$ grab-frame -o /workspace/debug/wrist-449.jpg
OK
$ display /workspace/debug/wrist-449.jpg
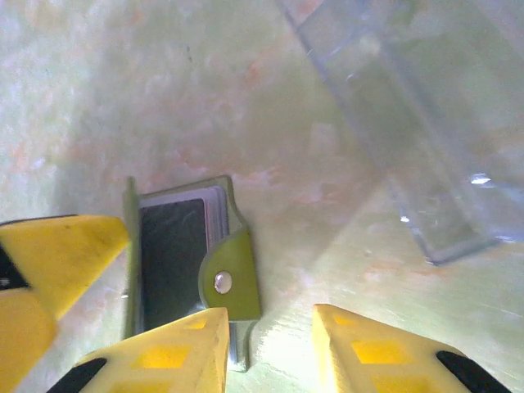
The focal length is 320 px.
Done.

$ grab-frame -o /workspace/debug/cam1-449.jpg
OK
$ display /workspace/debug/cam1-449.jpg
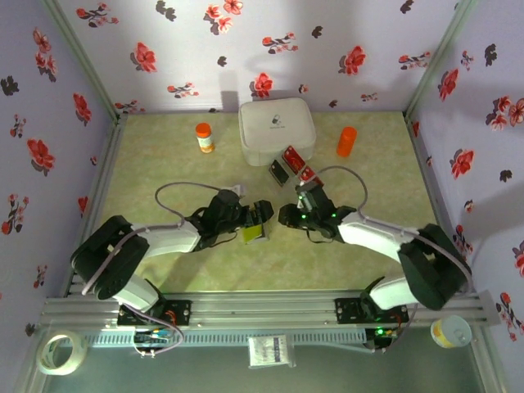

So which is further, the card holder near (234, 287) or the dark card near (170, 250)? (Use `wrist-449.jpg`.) The dark card, it's more distant.
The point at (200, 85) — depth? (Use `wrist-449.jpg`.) Roughly 0.192 meters from the viewpoint.
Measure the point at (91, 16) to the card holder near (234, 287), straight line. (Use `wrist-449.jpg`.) Around 0.257 meters, point to point.
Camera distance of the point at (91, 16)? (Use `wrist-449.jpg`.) Close to 0.261 meters.
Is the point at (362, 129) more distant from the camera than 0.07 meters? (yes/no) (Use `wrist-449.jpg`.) Yes.
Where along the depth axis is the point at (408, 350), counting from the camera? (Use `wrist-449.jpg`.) Roughly 0.065 meters.
